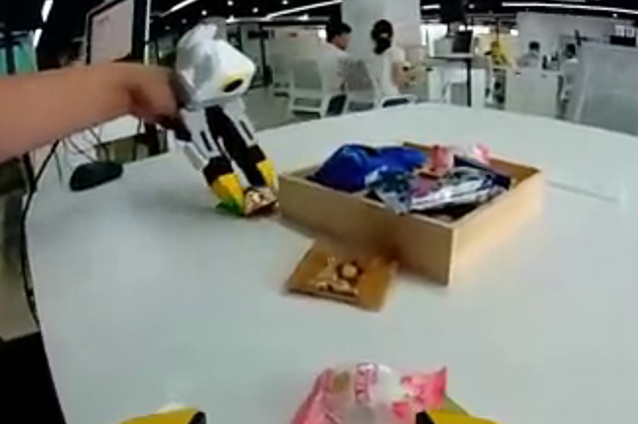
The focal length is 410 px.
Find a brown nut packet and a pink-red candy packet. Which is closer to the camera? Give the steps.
Brown nut packet: at (354, 277), depth ≈ 29.2 cm
Pink-red candy packet: at (360, 403), depth ≈ 16.7 cm
Compare the depths: 16.7 < 29.2
Closer: pink-red candy packet
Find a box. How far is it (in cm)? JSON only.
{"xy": [432, 248], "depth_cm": 28.7}
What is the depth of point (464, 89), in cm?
348.4
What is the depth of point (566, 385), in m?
0.180
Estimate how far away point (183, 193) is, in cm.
53.2
